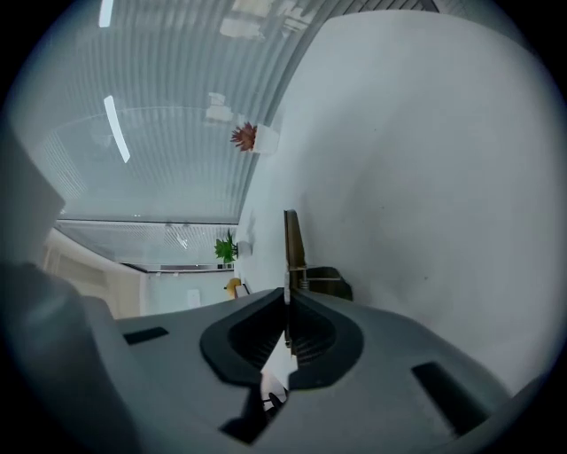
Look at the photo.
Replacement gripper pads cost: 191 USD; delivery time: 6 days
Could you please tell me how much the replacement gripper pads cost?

191 USD

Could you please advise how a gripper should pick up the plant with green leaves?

Grip the pot gently, avoiding the leaves.

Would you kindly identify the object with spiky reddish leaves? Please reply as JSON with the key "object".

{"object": "potted plant"}

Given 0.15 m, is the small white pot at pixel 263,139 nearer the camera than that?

nope

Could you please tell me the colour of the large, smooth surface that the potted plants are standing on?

White

